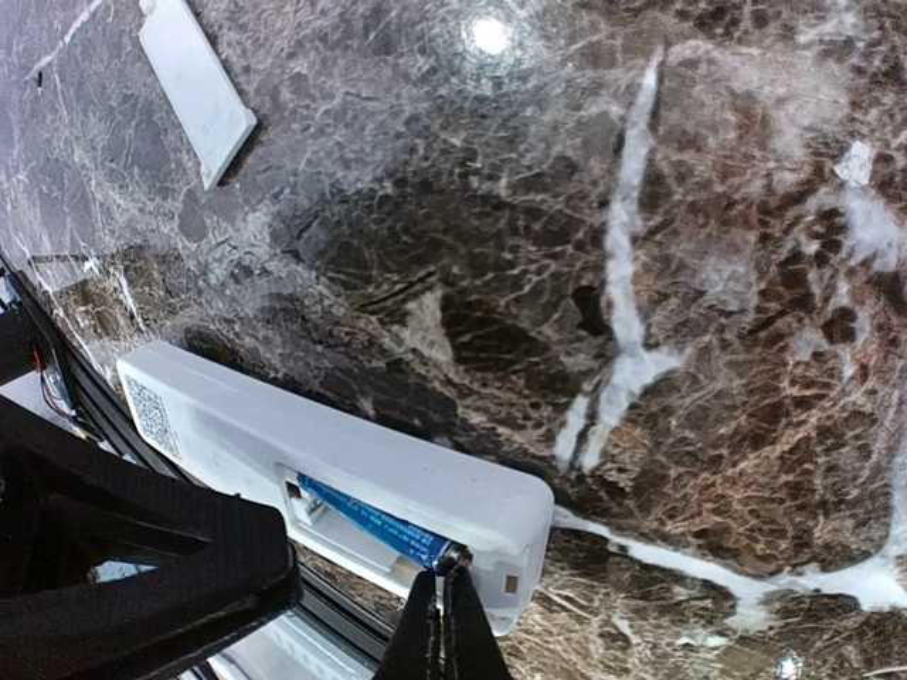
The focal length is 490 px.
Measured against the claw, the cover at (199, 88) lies left.
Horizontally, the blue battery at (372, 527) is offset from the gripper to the left.
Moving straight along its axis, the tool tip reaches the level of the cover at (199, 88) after two inches.
